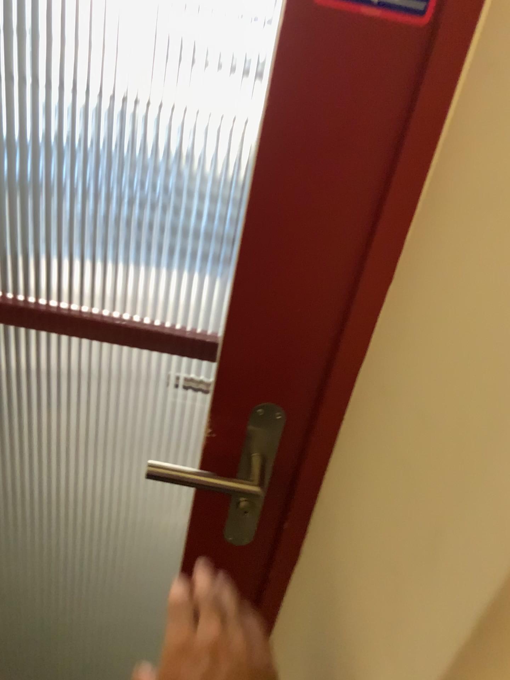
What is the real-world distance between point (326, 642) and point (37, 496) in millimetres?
1509

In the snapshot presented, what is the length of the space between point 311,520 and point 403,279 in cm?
33

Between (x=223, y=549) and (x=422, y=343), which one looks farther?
(x=223, y=549)

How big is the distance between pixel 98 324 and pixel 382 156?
0.37 meters

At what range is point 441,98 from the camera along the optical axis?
43 centimetres

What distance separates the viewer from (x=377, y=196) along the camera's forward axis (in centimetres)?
49

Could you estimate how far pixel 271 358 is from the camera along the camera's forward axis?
59 centimetres

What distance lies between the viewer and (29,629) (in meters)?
1.43

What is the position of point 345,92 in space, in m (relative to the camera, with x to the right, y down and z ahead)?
(0.07, -0.20, 0.46)

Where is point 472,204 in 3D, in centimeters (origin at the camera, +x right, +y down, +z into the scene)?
(14, -8, 35)

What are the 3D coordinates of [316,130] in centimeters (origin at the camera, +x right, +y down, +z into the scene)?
(5, -17, 47)

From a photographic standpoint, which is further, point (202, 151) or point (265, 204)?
point (202, 151)

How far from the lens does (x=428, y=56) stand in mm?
433

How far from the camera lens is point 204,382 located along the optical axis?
6.74ft

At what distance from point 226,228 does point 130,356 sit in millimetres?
1427

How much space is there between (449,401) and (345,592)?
22 cm

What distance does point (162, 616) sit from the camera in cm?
153

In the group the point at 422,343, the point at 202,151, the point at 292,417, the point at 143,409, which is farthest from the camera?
the point at 143,409

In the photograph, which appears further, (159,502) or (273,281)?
(159,502)

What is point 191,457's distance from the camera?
6.84 ft

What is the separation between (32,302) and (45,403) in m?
1.62

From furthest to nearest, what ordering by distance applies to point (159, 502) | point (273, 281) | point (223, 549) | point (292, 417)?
point (159, 502)
point (223, 549)
point (292, 417)
point (273, 281)

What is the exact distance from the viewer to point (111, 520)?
1.76m
